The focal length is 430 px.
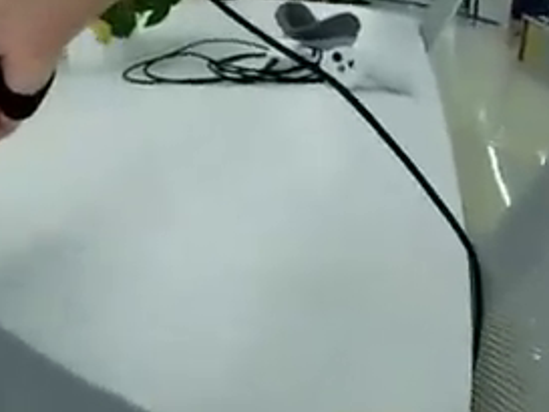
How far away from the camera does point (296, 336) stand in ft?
0.705

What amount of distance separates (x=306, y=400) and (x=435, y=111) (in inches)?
18.52

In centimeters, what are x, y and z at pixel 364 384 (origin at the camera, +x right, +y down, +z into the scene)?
(4.6, 8.5, 19.2)

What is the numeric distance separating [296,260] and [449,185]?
0.191 meters

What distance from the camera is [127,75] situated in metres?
0.598

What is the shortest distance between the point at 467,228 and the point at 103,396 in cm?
28.7

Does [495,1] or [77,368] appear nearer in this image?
[77,368]

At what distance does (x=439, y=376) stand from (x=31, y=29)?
258 millimetres

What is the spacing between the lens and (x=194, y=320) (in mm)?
217

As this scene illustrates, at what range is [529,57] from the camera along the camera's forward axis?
3.988m

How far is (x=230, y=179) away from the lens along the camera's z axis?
345mm

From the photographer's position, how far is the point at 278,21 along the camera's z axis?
776mm

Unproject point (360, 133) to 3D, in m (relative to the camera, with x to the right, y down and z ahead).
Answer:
(0.094, -0.078, 0.450)

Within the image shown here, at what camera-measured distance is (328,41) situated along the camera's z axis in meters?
0.722

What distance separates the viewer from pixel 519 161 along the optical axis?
2173mm

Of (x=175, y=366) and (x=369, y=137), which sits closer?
(x=175, y=366)

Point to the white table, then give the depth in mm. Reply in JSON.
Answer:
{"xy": [242, 232], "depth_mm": 286}

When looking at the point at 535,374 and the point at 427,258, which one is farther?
the point at 427,258
